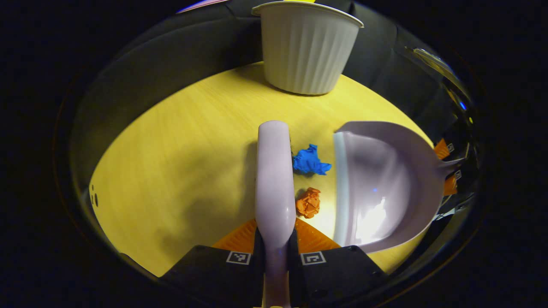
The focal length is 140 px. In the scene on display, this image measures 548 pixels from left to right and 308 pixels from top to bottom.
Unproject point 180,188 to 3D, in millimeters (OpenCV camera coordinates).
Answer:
(-123, 49, 149)

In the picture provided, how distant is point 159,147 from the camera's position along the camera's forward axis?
0.576ft

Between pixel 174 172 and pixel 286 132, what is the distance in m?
0.164

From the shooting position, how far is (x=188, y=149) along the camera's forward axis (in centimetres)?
17.7

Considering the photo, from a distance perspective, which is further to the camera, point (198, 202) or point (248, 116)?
point (248, 116)

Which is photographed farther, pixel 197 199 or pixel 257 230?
pixel 197 199

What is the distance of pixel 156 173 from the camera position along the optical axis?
0.154 m

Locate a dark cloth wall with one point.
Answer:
(171, 47)

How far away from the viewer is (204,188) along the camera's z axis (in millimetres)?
152

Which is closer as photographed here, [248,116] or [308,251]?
[308,251]

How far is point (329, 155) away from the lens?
0.180 meters

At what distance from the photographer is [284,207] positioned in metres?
0.092

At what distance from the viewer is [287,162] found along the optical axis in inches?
4.47

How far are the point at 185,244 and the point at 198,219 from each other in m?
0.051

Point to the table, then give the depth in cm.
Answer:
[171, 141], 18.3 cm

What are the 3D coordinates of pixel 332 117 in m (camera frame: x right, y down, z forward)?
(0.106, -0.079, 0.217)

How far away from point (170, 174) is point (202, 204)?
74mm

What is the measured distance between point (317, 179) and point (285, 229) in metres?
0.095

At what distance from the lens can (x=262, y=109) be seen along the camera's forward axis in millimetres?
217
